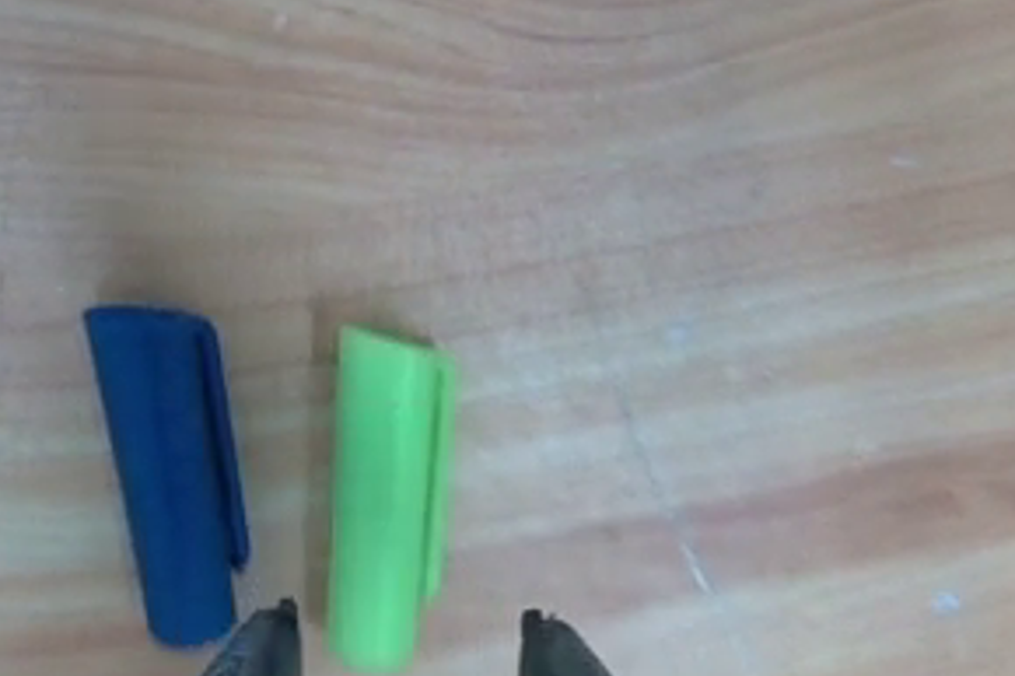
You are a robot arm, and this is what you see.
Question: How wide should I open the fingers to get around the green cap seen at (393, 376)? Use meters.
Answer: Probably around 0.014 meters.

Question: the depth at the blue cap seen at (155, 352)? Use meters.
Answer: About 0.170 meters.

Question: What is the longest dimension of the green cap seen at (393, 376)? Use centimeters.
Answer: Looks like 4.1 centimeters.

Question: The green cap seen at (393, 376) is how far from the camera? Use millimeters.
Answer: I'd say 175 millimeters.

